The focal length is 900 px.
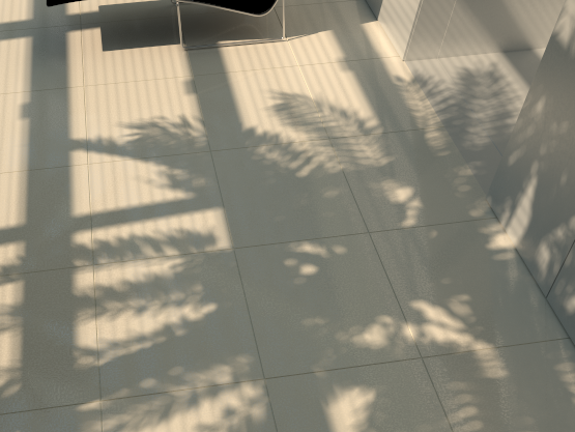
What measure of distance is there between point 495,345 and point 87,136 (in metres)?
3.33

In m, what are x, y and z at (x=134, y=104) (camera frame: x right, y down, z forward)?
(-1.12, -0.79, 6.92)

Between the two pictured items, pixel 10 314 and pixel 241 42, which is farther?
pixel 241 42

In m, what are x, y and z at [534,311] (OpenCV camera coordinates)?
(1.34, 0.51, 4.91)

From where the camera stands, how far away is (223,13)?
27.0 ft

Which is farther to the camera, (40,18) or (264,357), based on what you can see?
(40,18)

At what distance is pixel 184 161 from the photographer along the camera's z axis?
6.25 meters

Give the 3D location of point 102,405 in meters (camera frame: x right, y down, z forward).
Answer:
(-0.91, 0.92, 4.35)

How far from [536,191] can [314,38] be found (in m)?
3.09

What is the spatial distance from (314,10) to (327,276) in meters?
3.68

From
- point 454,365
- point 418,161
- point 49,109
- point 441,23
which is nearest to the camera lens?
point 454,365

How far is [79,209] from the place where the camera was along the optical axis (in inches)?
228

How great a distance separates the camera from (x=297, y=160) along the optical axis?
625 centimetres

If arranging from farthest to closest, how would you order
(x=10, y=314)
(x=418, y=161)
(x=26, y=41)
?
(x=26, y=41) → (x=418, y=161) → (x=10, y=314)

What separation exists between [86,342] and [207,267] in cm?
88

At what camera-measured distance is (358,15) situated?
8173mm

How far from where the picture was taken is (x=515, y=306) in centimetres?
495

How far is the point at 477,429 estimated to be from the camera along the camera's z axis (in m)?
4.19

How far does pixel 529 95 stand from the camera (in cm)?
544

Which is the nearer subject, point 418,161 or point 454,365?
point 454,365

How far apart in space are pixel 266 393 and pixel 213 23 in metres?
4.43

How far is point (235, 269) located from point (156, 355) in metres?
0.82

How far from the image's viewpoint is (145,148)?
640 centimetres
